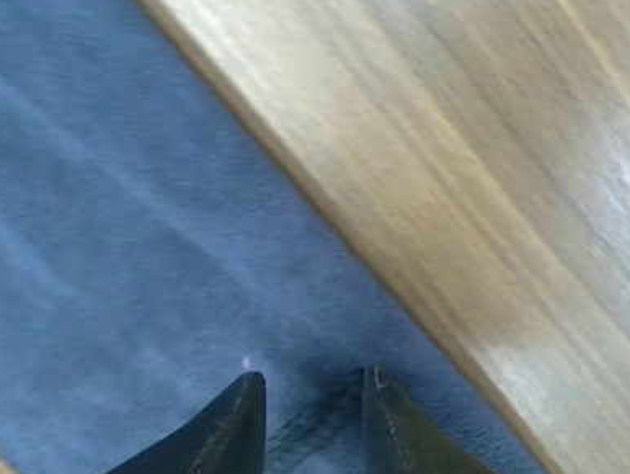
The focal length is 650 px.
Operator: Compare the depth of the point at (457, 358) and the point at (570, 107). Which is farther?
Robot: The point at (457, 358)
Operator: What's the additional depth of the point at (136, 152) compared with the point at (560, 51)?
Robot: ~3.1 cm
Operator: If you stretched a string from the point at (136, 152) straight to the point at (28, 26), how long would it be?
Robot: ~3.7 cm
Operator: How far is the point at (28, 26) from me, looking through this camera?
Robot: ~15.5 cm
Operator: Camera-to-point at (133, 15) range?
Robot: ~14.8 cm
Operator: How far from the point at (570, 107) is the point at (150, 154)?
Robot: ~9.4 cm
